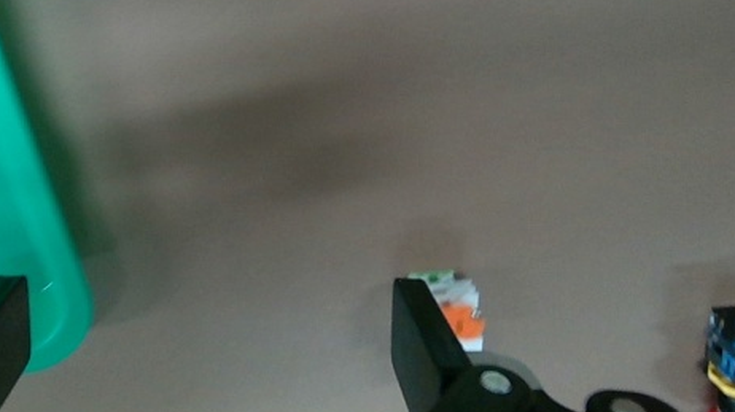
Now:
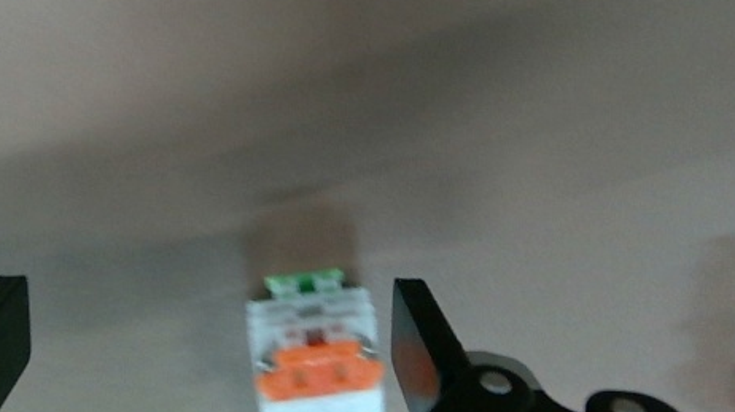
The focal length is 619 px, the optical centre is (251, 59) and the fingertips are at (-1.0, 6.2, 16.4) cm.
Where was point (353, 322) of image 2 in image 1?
[467, 297]
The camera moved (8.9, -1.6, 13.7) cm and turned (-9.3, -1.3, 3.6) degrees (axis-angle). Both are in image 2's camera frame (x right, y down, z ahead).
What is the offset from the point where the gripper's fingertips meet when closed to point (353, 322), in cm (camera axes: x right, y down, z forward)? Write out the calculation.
Same point in image 1: (467, 297)
Lens distortion: small
Corrected for the turn = (467, 297) rotated by (9.3, 1.3, -3.6) degrees = (484, 175)
Disparity in y = 175 - 322 = -147 px
Pixels from centre = 175 - 59 = 116 px
Depth = (focal length × move down - pixels from centre × move ahead) / disparity = (619 × (-1.6) - 116 × 13.7) / (-147) = (-990.4 - 1589.2) / (-147) = -2579.6 / (-147) = 17.5 cm
Right of the camera = (x - centre x) × depth / focal length = (353 - 251) × 17.5 / 619 = 2.9 cm
Down from the camera = (y - centre y) × depth / focal length = (322 - 59) × 17.5 / 619 = 7.4 cm
From the fingertips = (right, down, depth) - fingertips = (2.9, 7.4, 17.5) - (-1.0, 6.2, 16.4) = (3.9, 1.2, 1.1) cm
Between the fingers? maybe
